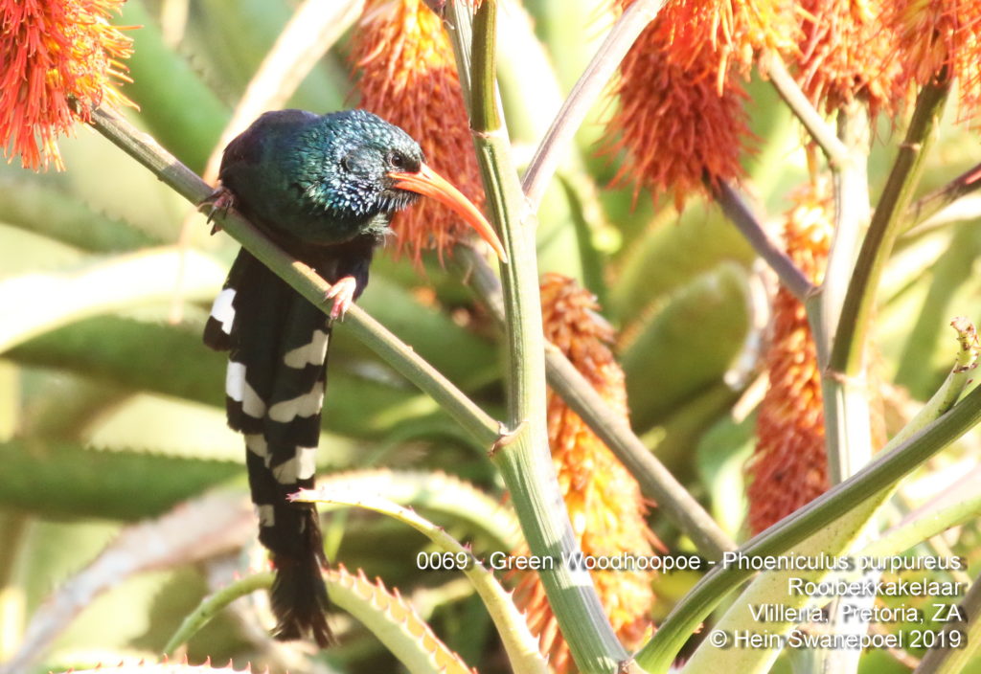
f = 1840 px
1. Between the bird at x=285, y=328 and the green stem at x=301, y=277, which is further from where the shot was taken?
bird
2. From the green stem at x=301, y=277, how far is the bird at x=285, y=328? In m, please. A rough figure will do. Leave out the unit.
0.23
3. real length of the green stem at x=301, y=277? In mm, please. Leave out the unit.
195
